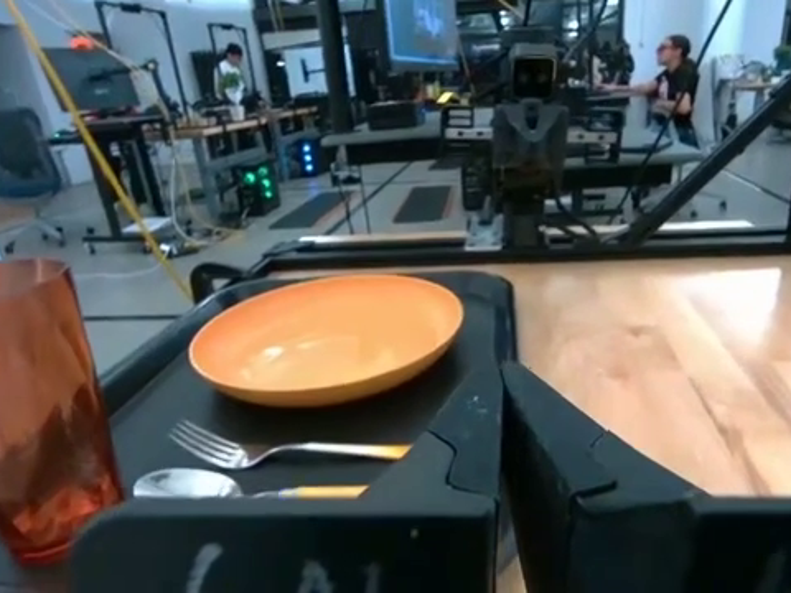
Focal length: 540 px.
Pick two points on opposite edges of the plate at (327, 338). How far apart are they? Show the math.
Actual size ~ 24.6 cm
Edge pixels: (193, 366), (464, 315)
Apparent size = sqrt((464 - 193)**2 + (366 - 315)**2) = 276 px
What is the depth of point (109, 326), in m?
3.12
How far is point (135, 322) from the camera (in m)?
3.14
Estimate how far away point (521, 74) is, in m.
0.55
